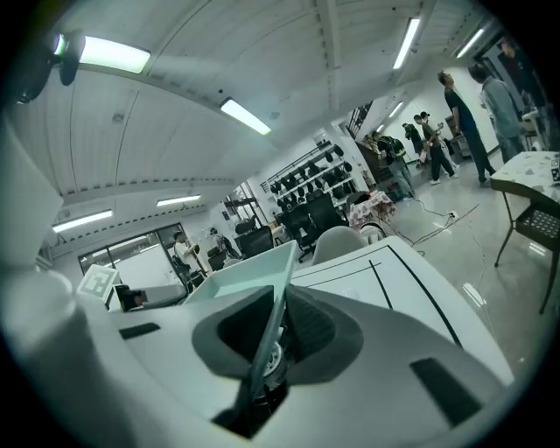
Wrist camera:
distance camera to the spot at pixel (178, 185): 2.447 m
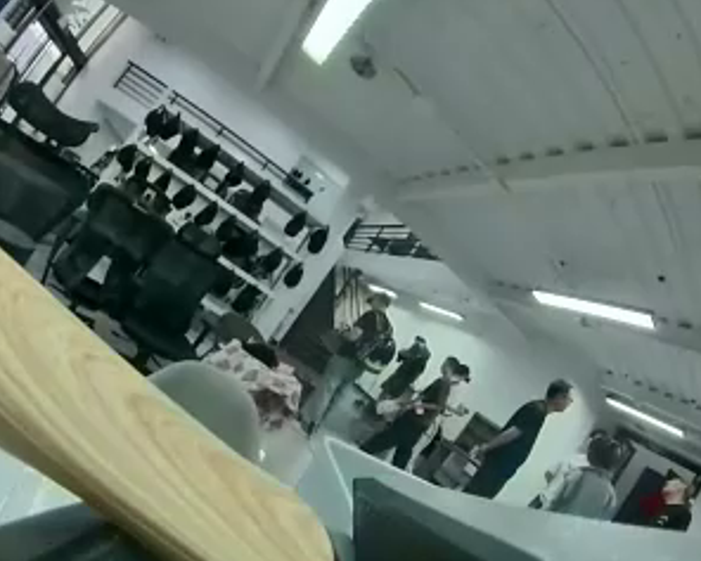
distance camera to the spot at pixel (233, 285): 3.012 m
